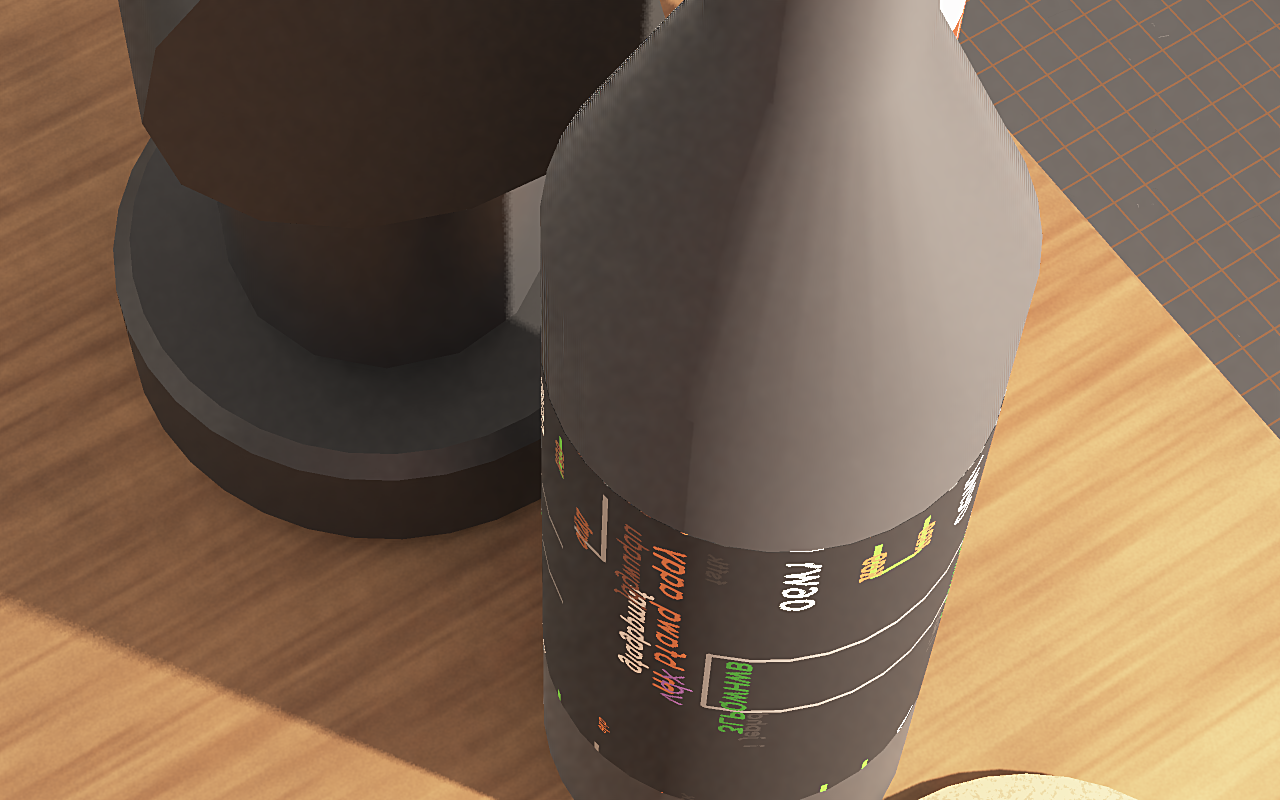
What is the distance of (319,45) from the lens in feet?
1.509

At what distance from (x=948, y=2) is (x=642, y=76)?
0.168 meters

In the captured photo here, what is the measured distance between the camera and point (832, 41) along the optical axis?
36.0cm

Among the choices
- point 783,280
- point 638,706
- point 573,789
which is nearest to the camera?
point 783,280

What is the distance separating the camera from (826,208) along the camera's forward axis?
1.254 ft

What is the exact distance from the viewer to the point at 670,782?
0.529 metres

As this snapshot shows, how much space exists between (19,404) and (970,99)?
0.292 m

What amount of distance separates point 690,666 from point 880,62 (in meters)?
0.147

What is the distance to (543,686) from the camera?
589 mm

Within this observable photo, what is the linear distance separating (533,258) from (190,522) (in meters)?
0.095

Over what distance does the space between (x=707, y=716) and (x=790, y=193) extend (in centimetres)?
14.4

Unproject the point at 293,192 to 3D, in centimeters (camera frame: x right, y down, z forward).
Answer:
(-6.1, -3.6, 49.5)

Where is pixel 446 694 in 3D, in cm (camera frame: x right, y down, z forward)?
(-4.0, 6.1, 58.7)

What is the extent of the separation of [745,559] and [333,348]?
16.5 cm

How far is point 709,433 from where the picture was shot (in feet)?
1.343

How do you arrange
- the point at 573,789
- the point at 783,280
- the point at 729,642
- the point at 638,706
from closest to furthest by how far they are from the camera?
1. the point at 783,280
2. the point at 729,642
3. the point at 638,706
4. the point at 573,789

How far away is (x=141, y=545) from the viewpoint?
60.2 centimetres

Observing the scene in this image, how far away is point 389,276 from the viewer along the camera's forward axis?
1.818ft

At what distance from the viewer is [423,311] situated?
56.9 centimetres

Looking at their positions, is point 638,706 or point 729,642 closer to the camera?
point 729,642

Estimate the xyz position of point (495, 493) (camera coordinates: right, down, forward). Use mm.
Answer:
(-30, 20, 592)

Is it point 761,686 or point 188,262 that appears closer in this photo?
point 761,686

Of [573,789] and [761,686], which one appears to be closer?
[761,686]
